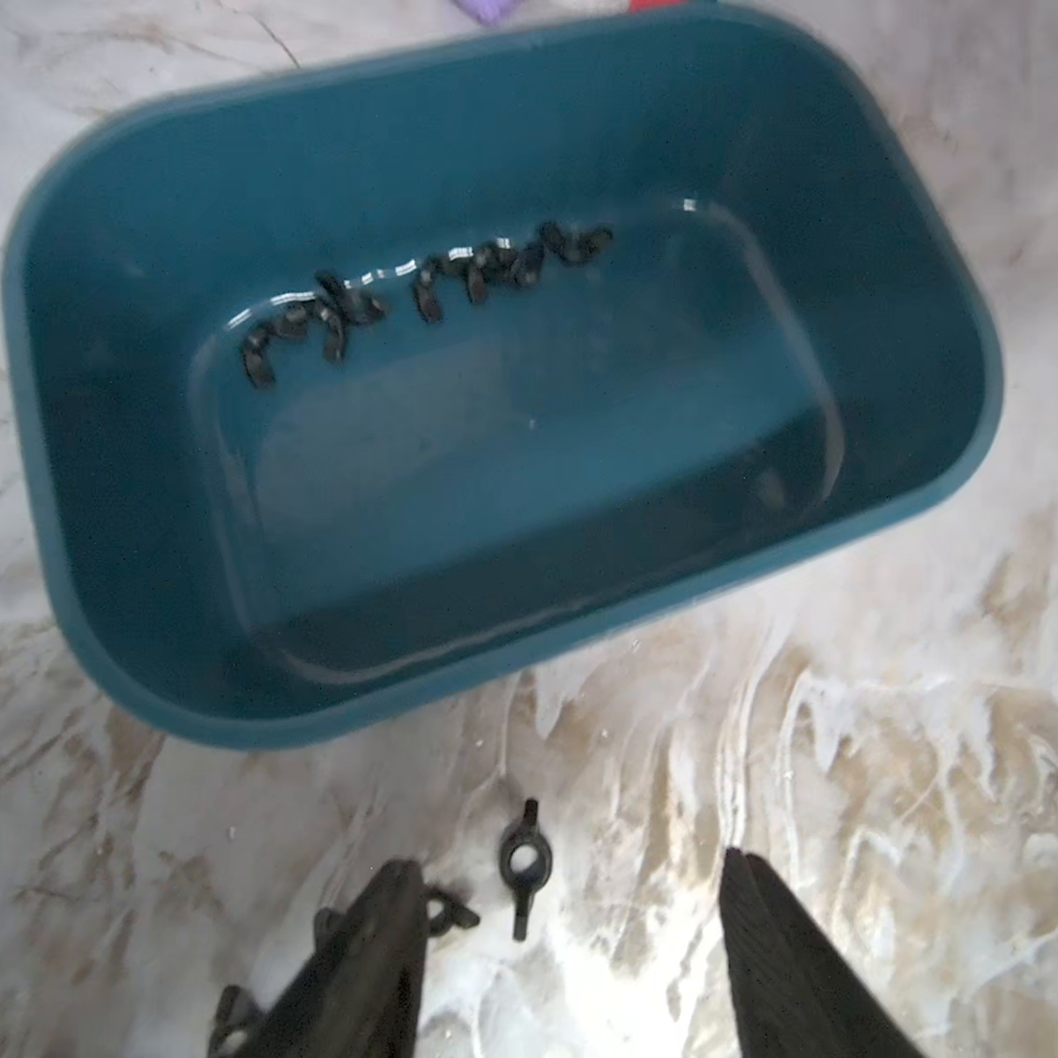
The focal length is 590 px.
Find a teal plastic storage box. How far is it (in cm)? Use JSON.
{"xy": [882, 275], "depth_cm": 18.3}
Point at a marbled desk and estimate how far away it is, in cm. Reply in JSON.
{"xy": [1024, 733], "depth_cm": 20.2}
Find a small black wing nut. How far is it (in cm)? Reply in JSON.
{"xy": [517, 866], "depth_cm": 17.8}
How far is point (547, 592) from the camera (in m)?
0.19
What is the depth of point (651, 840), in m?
0.18
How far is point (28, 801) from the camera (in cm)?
17.1
